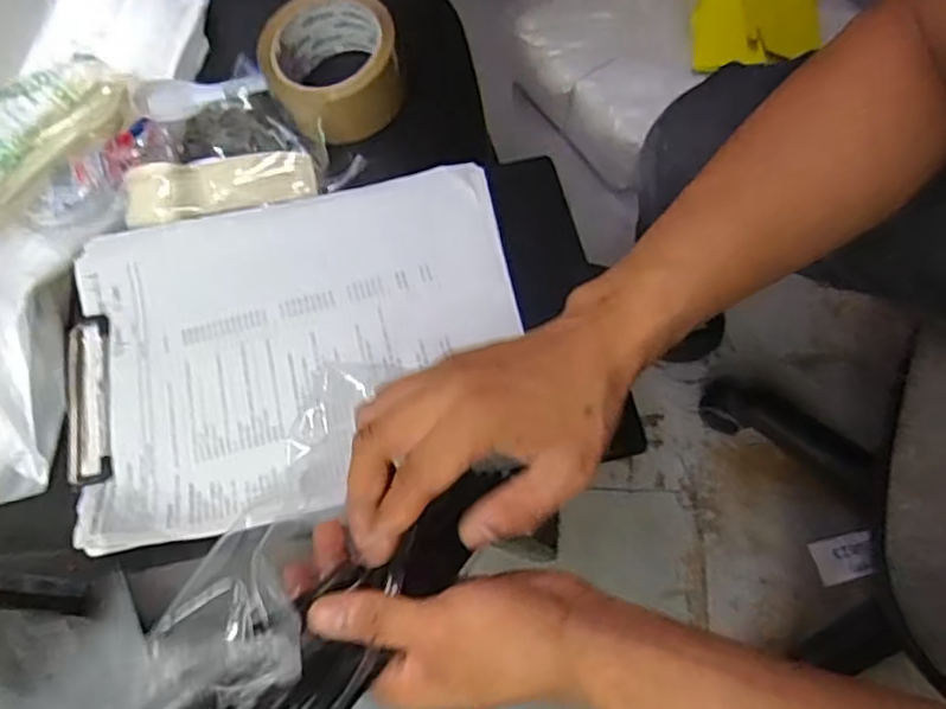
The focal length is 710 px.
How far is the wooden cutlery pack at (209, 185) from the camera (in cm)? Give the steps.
Edges: (126, 198), (314, 165)
Physical size ~ 13.8 cm
Size in the image = sqrt((314 - 126)**2 + (198 - 165)**2) = 191 px
Distance = focal length * physical size / size in the image = 710 * 13.8 / 191 = 51.3 cm
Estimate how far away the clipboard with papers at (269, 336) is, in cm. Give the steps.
Edges: (109, 399), (520, 313)
Physical size ~ 27.0 cm
Size in the image = sqrt((520 - 109)**2 + (399 - 313)**2) = 420 px
Distance = focal length * physical size / size in the image = 710 * 27.0 / 420 = 45.6 cm
